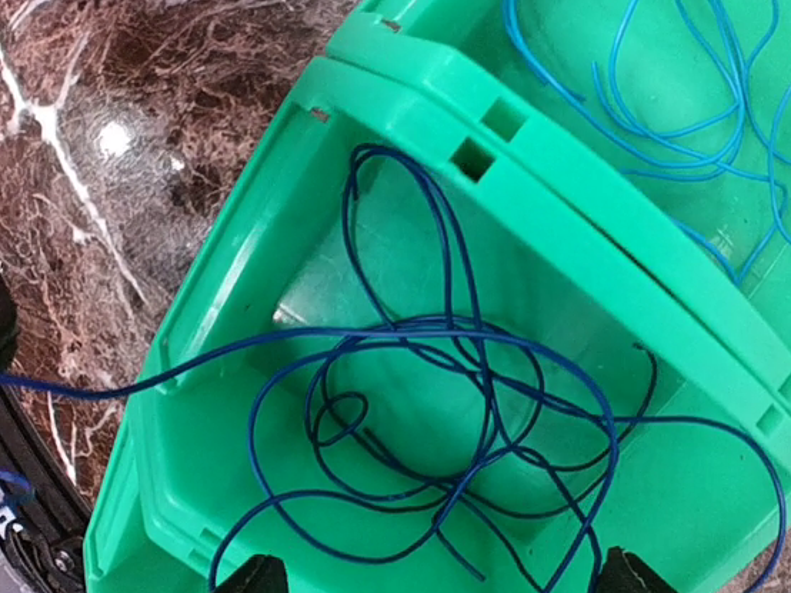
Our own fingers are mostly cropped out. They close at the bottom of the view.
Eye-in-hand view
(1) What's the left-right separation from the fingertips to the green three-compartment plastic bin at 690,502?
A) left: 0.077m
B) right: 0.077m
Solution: B)
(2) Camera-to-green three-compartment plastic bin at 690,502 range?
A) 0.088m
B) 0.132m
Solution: B)
